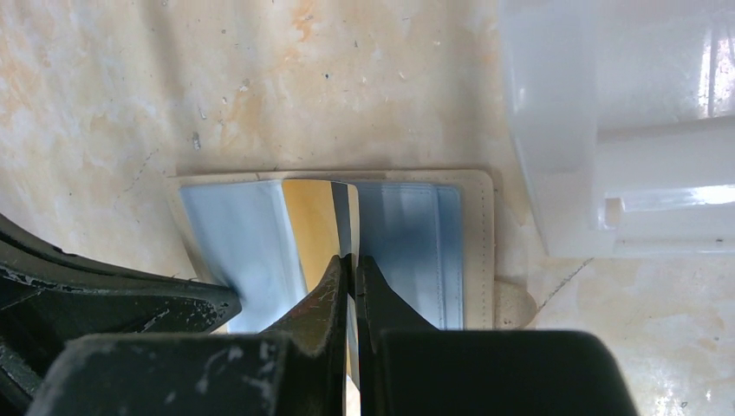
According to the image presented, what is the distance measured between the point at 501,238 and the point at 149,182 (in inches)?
7.51

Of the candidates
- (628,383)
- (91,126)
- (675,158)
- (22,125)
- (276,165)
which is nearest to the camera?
(675,158)

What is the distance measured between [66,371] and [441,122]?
0.119m

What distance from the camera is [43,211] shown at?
282 millimetres

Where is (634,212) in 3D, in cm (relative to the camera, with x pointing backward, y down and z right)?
(-7.4, 0.0, 5.3)

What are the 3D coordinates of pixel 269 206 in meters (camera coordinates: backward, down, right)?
(-0.176, -0.002, -0.046)

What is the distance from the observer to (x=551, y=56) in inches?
4.30

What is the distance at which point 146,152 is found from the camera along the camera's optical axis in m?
0.205

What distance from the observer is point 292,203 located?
16.7 centimetres

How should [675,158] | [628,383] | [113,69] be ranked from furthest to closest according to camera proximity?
[113,69] → [628,383] → [675,158]

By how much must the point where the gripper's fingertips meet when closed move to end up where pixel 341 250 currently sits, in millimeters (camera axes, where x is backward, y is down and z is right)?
(-10, -3, -7)

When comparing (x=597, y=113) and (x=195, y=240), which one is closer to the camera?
(x=597, y=113)

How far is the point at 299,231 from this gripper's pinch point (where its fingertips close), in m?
0.037

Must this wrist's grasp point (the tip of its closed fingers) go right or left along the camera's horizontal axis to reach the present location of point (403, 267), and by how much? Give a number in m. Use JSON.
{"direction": "right", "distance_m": 0.018}

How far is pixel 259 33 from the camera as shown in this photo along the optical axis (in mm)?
150

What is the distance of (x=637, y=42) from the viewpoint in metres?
0.100

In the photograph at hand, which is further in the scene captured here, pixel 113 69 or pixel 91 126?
pixel 91 126

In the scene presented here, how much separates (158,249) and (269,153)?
0.117m

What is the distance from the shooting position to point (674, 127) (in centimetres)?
10.2

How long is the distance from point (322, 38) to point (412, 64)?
0.120ft

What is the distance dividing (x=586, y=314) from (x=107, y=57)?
251 mm

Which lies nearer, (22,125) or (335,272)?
(335,272)

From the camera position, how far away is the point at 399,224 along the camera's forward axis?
14.6cm

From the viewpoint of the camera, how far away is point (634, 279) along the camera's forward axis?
0.389 feet

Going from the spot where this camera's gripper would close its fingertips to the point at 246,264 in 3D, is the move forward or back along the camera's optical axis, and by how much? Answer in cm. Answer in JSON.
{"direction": "forward", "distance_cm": 4.5}

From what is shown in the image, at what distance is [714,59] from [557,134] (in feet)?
0.128

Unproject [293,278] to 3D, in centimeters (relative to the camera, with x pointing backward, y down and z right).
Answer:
(-18.4, 3.3, -3.7)
